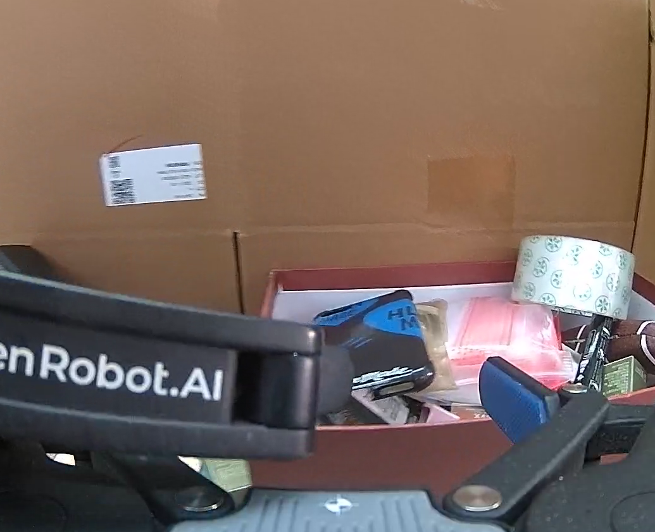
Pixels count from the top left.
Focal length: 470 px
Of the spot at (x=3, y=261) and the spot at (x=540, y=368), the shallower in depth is the spot at (x=540, y=368).
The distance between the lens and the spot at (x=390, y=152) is 0.31 metres.
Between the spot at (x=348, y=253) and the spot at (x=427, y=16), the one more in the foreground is the spot at (x=427, y=16).
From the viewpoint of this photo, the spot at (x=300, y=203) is 0.32 metres away.
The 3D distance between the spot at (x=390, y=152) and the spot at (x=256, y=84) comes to 0.10 metres.
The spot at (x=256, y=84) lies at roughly 0.29 metres from the camera.
